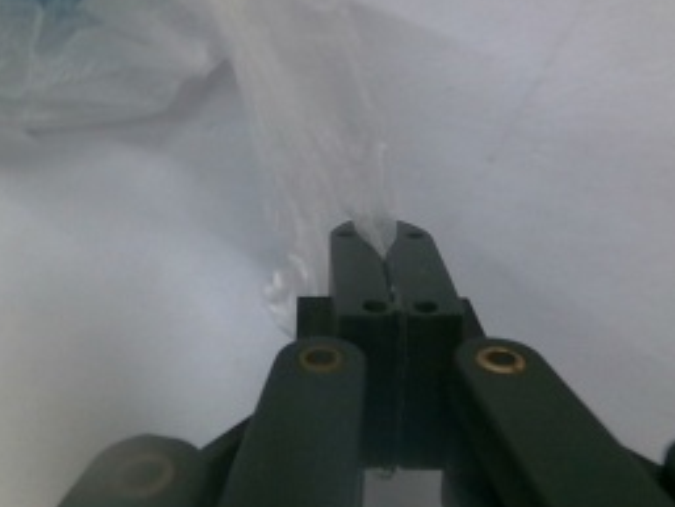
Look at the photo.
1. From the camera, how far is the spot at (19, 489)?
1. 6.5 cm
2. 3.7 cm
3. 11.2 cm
3. 11.2 cm
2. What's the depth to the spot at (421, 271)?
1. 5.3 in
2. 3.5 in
2. 3.5 in
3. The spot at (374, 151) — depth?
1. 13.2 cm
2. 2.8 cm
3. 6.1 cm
1. 13.2 cm
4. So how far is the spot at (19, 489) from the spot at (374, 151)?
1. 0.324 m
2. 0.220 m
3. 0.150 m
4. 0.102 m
4. 0.102 m
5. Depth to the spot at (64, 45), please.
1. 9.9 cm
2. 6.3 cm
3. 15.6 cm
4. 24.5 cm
3. 15.6 cm
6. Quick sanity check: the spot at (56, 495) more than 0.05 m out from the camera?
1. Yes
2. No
1. Yes
